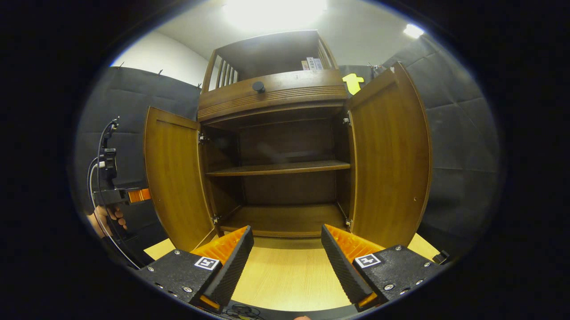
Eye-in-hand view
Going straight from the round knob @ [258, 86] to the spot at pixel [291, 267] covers 0.698 m.
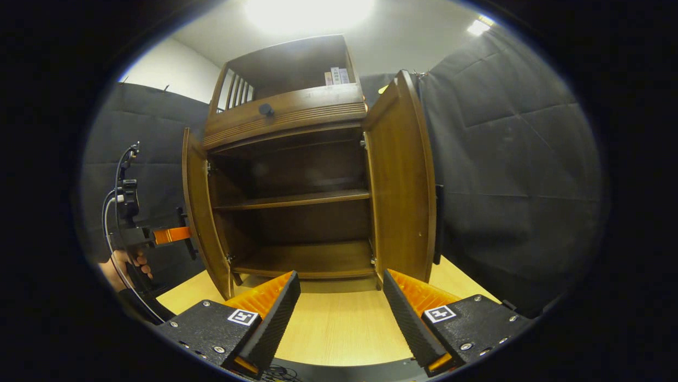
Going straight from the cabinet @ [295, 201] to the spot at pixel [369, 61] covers 1.554 m.
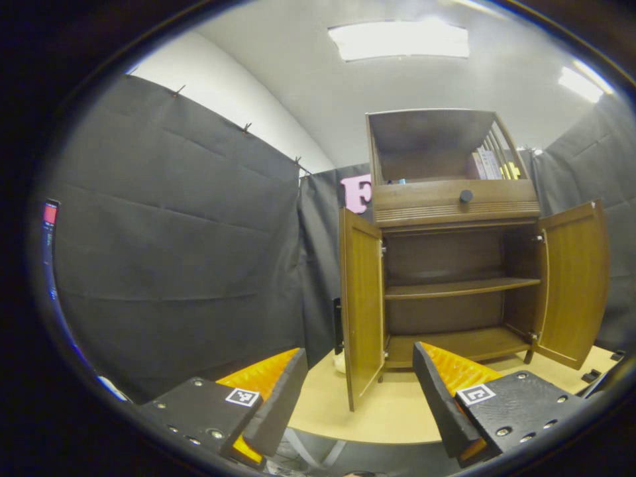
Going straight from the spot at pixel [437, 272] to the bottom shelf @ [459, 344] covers 0.432 m.
